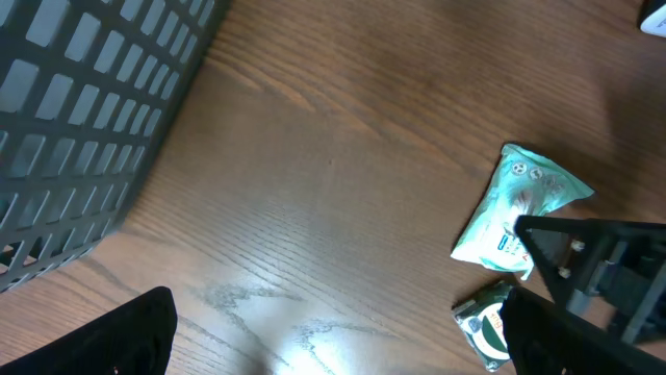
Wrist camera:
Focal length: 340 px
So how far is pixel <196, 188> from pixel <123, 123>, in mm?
110 mm
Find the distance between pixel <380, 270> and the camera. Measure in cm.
35.0 cm
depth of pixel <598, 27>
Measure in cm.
33.8 cm
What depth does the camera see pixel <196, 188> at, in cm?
35.3 cm
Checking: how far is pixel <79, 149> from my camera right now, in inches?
8.8 in
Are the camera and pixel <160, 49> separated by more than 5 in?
yep
